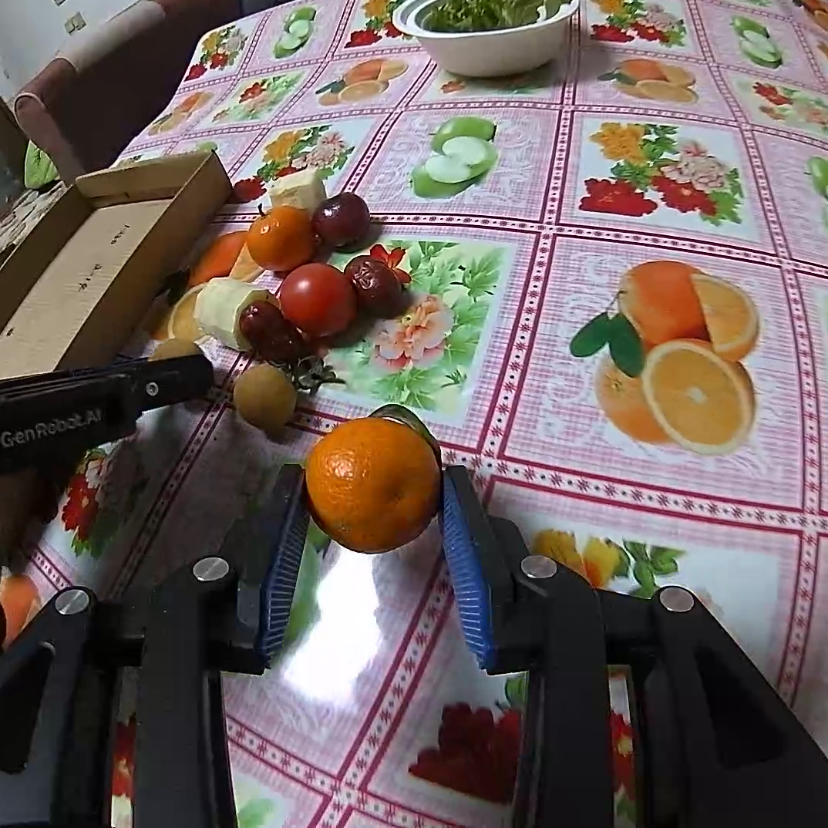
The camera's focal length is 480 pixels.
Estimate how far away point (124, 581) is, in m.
0.169
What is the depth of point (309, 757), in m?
0.111
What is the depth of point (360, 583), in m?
0.147
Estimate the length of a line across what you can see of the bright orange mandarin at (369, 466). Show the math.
Physical size ~ 3.4 cm
Opposite edges: (351, 419), (400, 546)
Size in the image = sqrt((400 - 351)**2 + (546 - 419)**2) = 136 px
